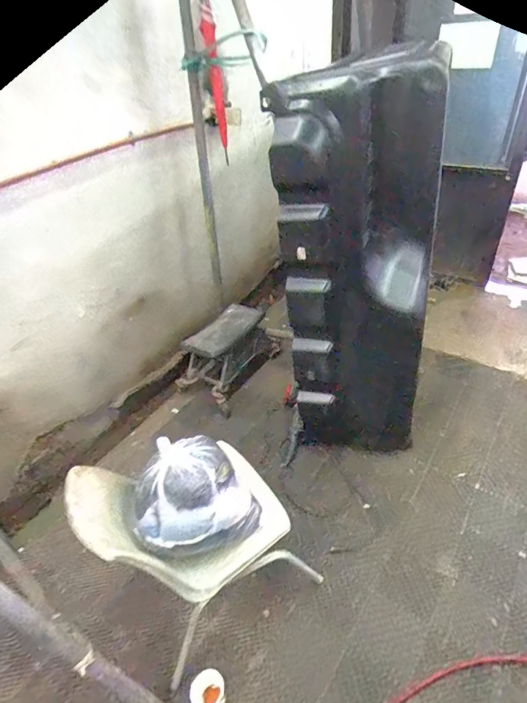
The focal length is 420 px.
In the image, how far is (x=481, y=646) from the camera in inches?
51.42

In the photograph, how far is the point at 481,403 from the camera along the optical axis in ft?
7.062

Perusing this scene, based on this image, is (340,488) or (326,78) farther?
(340,488)

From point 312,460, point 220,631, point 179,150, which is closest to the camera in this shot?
point 220,631

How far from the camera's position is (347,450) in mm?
1867

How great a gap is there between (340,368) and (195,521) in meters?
0.848

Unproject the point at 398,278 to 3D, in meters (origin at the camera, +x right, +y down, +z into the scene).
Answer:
(0.483, -0.262, 1.489)

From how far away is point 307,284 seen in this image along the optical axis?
1.493 metres

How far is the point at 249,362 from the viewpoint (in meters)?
2.370

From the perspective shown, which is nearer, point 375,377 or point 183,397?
point 375,377

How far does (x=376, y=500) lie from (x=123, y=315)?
1.532 m

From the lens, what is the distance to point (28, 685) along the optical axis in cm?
131.2

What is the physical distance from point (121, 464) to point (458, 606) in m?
1.513

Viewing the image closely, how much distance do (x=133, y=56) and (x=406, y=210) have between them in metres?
1.441

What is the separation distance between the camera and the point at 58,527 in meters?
1.706

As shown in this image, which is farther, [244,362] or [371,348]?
[244,362]

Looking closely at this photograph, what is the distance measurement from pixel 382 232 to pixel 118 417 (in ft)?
5.465

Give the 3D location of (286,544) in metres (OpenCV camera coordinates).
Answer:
(0.088, 0.734, 1.581)

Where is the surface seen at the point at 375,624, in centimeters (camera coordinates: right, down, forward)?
(37.7, 91.9, 140.0)

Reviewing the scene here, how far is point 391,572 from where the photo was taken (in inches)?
60.31

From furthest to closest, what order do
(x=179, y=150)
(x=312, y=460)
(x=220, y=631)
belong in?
(x=179, y=150), (x=312, y=460), (x=220, y=631)

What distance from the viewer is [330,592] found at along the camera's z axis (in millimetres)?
1483

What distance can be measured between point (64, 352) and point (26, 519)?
0.843m
